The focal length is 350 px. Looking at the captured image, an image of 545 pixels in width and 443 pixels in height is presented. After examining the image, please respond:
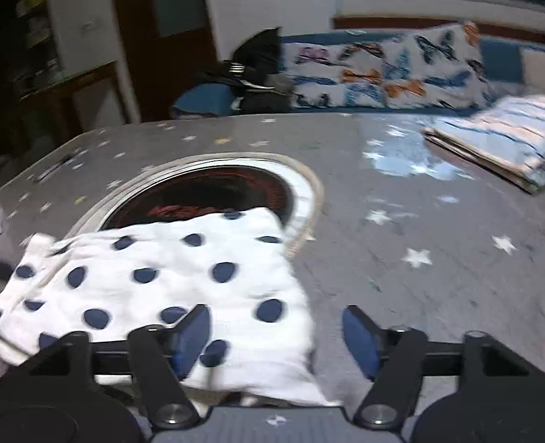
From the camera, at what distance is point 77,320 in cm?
22.0

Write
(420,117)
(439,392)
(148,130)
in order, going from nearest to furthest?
(439,392) < (420,117) < (148,130)

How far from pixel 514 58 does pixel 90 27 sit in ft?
10.31

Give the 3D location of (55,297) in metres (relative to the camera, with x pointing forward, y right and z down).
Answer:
(0.235, -0.173, 0.059)

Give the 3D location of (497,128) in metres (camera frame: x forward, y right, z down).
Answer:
(0.381, 0.296, -0.124)

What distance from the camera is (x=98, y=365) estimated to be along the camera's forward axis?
0.08 meters

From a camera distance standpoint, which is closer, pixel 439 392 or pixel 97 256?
pixel 439 392

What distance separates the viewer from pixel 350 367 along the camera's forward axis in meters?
0.20

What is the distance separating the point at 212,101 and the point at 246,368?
1559 mm

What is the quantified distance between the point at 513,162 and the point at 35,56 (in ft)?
13.52

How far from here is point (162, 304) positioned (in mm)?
231

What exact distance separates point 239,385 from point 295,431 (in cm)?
12.4

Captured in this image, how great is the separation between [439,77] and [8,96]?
462.4 centimetres

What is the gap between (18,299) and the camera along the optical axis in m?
0.23

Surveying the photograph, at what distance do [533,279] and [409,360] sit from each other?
23.4 centimetres

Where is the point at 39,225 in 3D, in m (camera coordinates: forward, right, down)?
(0.434, -0.344, 0.005)

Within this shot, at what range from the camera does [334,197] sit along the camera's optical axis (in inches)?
14.79

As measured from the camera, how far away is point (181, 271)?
0.25 m

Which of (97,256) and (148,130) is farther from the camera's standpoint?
(148,130)

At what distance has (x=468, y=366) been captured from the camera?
6.8 centimetres

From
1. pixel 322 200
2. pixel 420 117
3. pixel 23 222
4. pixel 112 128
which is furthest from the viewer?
pixel 112 128

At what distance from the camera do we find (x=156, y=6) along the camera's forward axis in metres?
2.40
